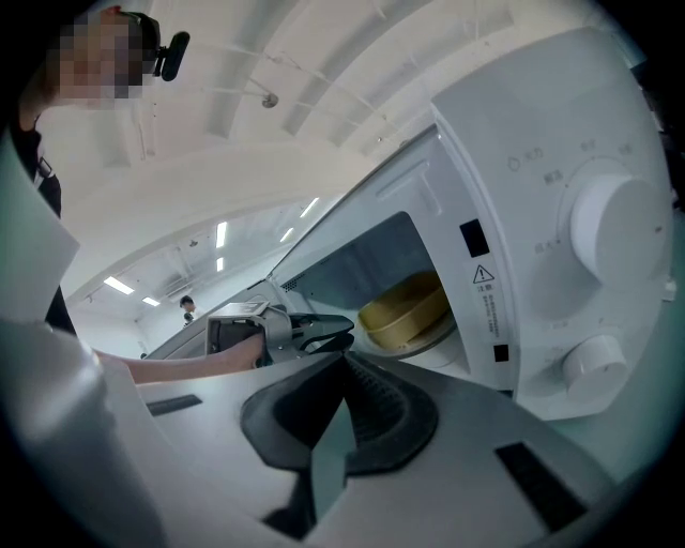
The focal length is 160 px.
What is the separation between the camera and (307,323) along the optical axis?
0.207 m

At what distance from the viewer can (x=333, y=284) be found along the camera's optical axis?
41.5cm

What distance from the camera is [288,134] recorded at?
271.8 centimetres

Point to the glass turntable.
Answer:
(441, 338)

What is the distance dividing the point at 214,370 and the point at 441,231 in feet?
0.737

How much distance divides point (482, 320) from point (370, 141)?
18.206 feet

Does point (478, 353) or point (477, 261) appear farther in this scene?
point (478, 353)

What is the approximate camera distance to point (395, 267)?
0.421 m

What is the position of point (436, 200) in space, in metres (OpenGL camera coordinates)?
(0.055, 0.043, -0.085)

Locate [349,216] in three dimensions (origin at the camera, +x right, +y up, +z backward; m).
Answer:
(0.004, 0.046, -0.128)

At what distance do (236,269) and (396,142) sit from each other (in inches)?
263.35

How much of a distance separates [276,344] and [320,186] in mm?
3451

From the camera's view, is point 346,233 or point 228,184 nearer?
point 346,233

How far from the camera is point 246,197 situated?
6.449 feet

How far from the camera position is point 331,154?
348.3 centimetres

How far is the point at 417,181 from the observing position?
0.085 m

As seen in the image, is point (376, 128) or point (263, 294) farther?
point (376, 128)

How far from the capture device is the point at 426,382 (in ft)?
0.202
